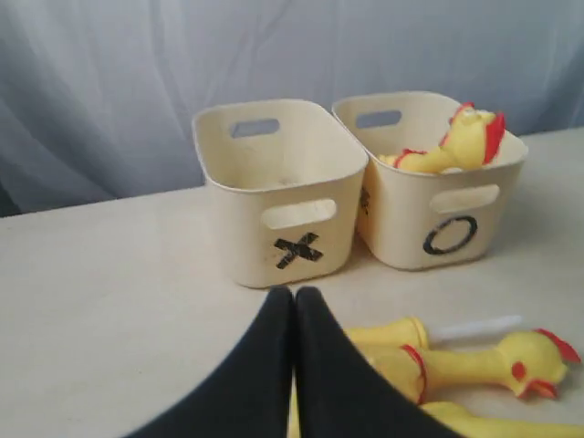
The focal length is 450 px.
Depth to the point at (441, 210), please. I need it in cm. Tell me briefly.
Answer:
Relative to the camera, the point at (441, 210) sits at a depth of 50.2cm.
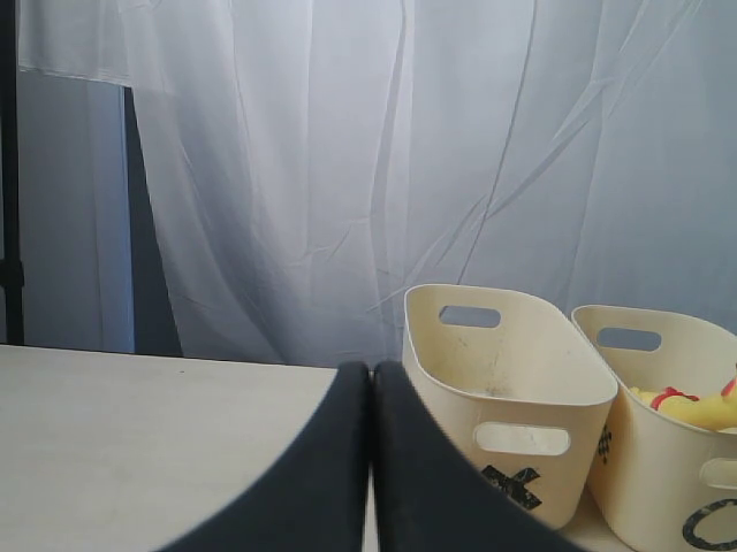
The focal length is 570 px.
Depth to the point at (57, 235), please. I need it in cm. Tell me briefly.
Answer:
Relative to the camera, the point at (57, 235) sits at a depth of 102.9cm.
